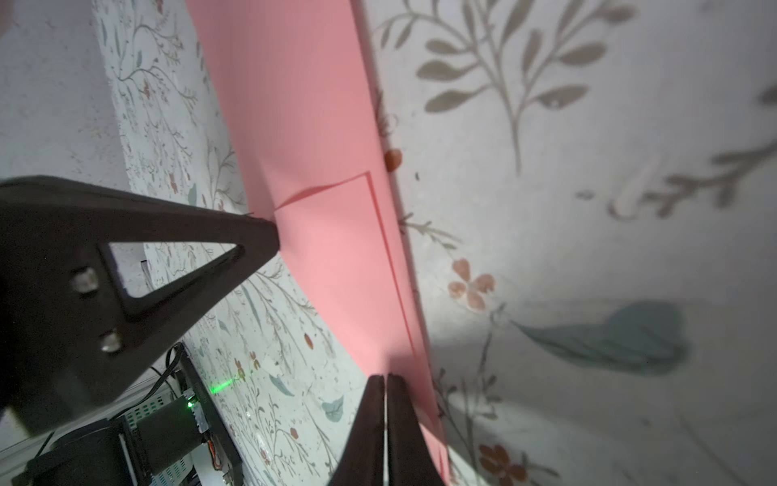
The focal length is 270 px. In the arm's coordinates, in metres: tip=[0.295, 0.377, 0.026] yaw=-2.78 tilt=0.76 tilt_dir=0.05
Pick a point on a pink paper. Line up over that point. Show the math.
Pink paper: pixel (287, 71)
Going straight down, the gripper lands at: (394, 382)
Error right in the image: about -0.045 m
Error up in the image: about 0.101 m
Image right, in the arm's axes = (cos(yaw), sin(yaw)) = (cos(-2.78), sin(-2.78)) = (-0.935, -0.354)
Image up, in the arm's axes = (-sin(yaw), cos(yaw)) = (0.354, -0.935)
Move = error right * image right + error up * image up = -0.045 * (-0.935, -0.354) + 0.101 * (0.354, -0.935) = (0.078, -0.079) m
Goal = tip + move = (0.295, 0.377) + (0.078, -0.079) = (0.373, 0.298) m
Length of the move = sqrt(0.078^2 + (-0.079)^2) = 0.111 m
Lined up already (within 0.02 m)? 0.111 >= 0.02, so no
